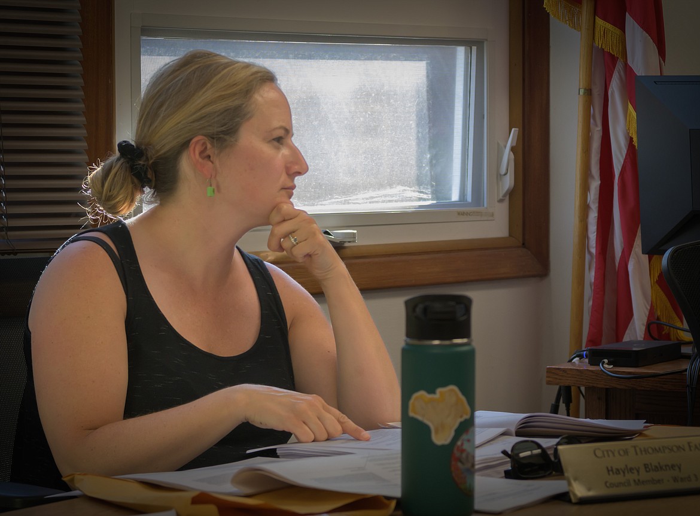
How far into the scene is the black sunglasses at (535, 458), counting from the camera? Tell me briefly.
It's about 133 centimetres away.
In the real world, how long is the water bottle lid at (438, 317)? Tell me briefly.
It comes to about 7 centimetres.
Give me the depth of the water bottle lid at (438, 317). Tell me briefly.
It's about 116 centimetres away.
